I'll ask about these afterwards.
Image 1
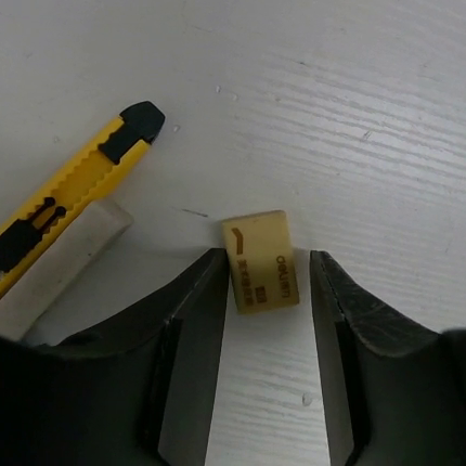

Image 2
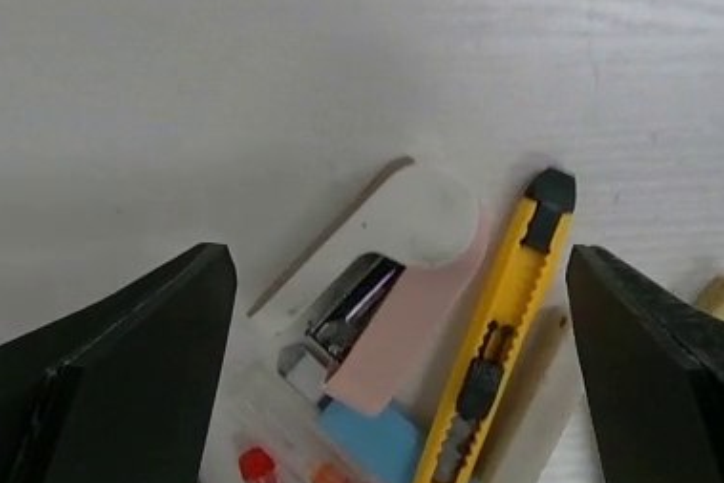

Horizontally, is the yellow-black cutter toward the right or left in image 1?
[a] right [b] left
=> b
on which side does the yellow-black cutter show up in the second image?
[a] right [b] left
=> a
